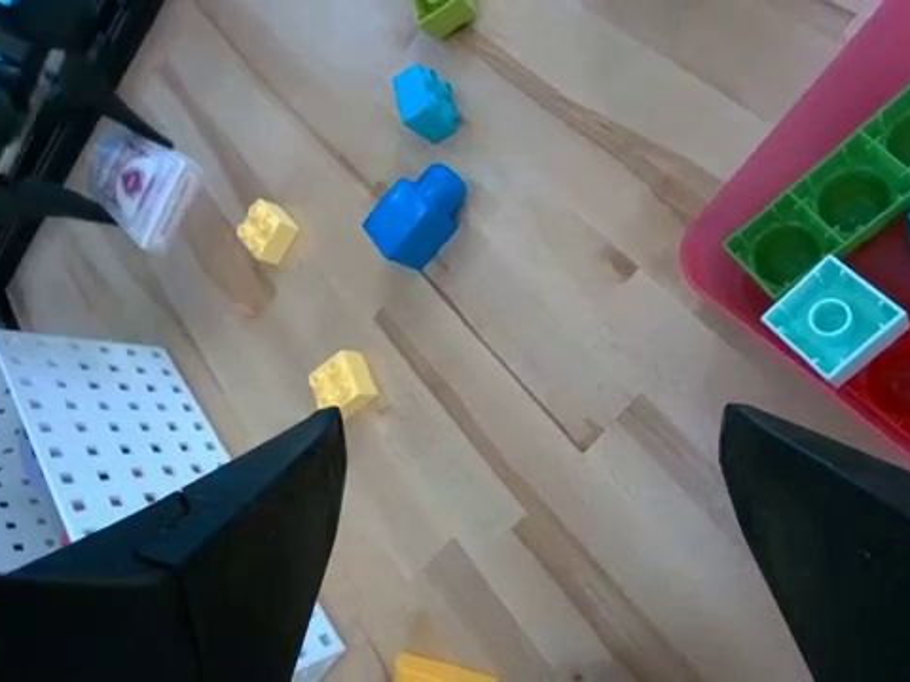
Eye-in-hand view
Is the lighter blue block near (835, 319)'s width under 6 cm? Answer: yes
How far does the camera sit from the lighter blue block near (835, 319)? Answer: 20.8 cm
